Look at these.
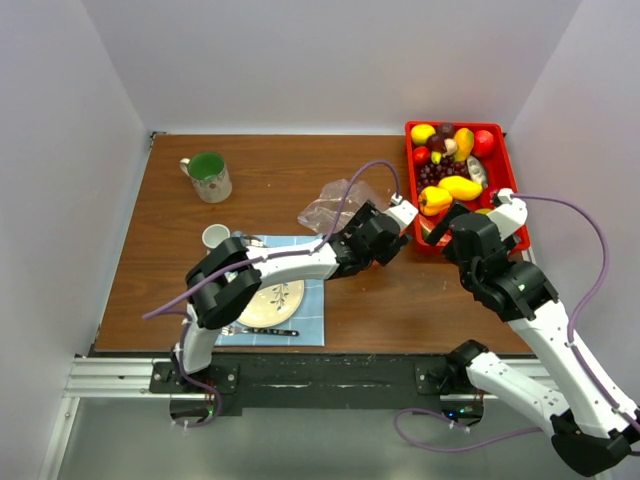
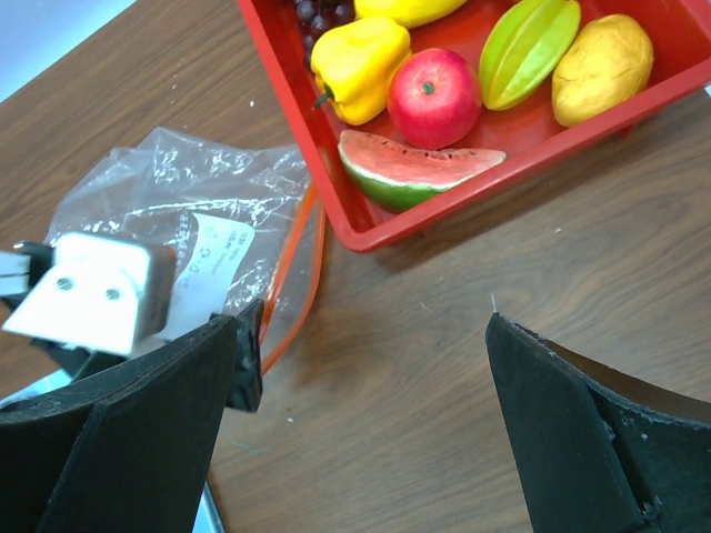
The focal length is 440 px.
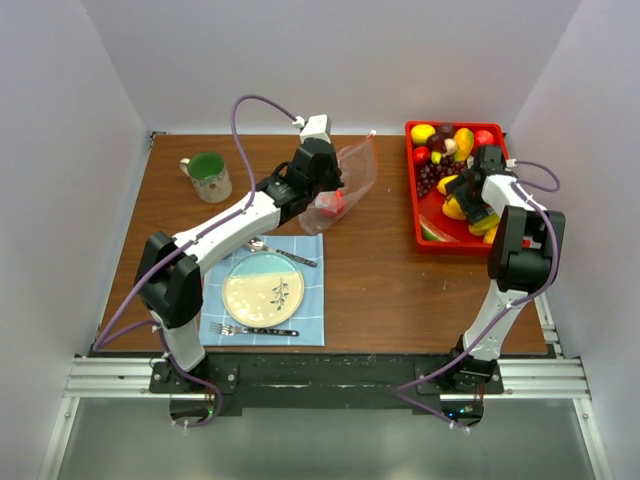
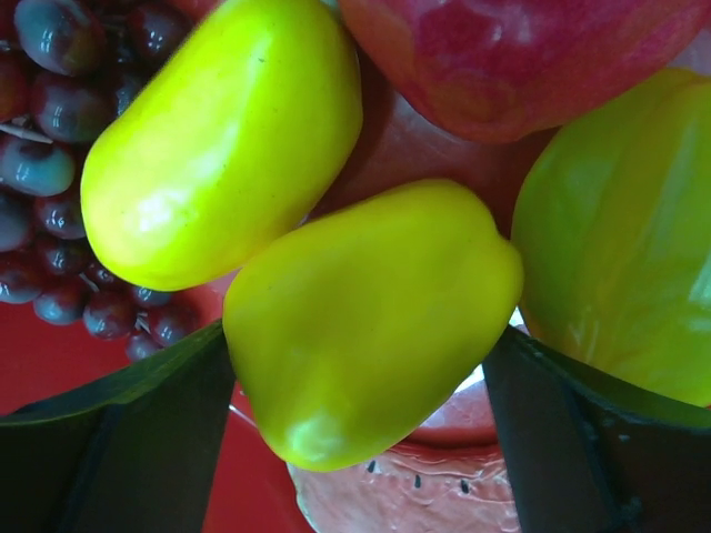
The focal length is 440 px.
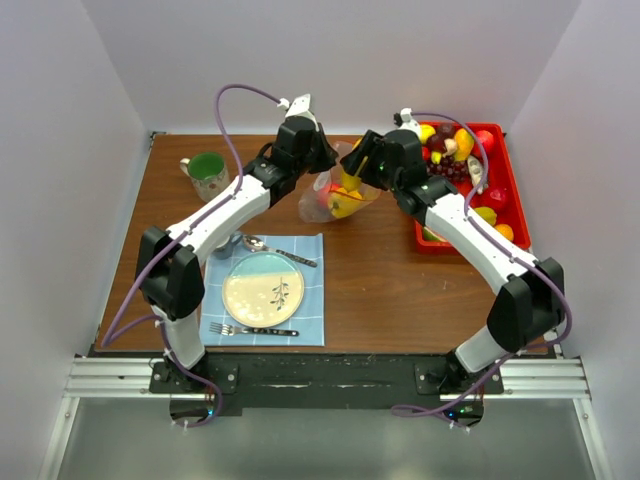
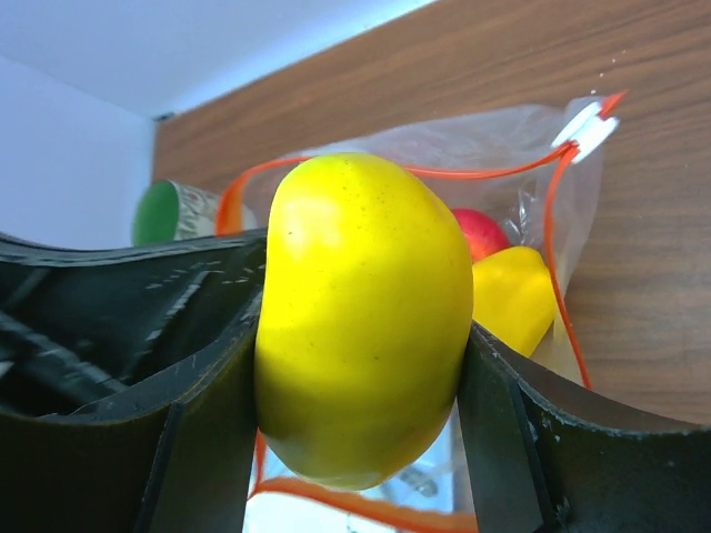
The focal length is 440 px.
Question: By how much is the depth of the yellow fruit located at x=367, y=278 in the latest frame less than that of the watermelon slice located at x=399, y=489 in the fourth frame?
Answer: 97 mm

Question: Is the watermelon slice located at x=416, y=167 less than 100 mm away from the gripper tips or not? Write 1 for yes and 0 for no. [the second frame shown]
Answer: 0

